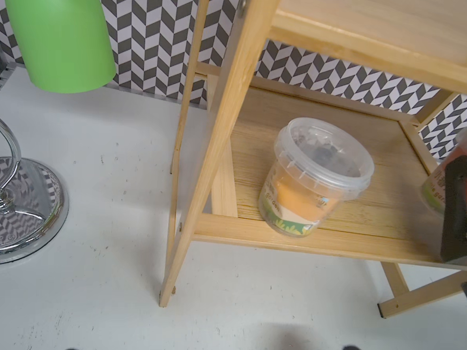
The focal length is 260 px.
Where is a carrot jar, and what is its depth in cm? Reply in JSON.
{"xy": [323, 168], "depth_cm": 16.7}
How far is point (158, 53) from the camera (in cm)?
50.6
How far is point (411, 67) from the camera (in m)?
0.10
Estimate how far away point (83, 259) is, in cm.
34.8
